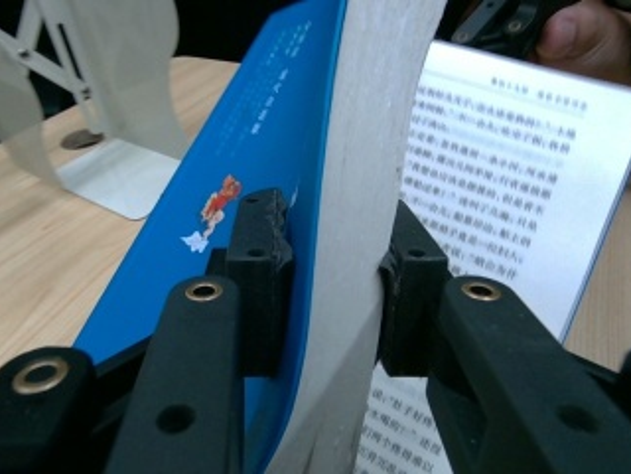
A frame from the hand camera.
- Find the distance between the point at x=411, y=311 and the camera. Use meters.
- around 0.081 meters
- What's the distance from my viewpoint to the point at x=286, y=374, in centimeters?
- around 8.2 centimeters
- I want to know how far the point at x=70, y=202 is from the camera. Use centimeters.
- around 35.5 centimeters
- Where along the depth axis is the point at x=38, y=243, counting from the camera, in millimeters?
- around 314 millimeters
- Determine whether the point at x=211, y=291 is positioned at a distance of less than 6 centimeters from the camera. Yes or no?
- no
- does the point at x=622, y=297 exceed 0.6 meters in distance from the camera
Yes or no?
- no
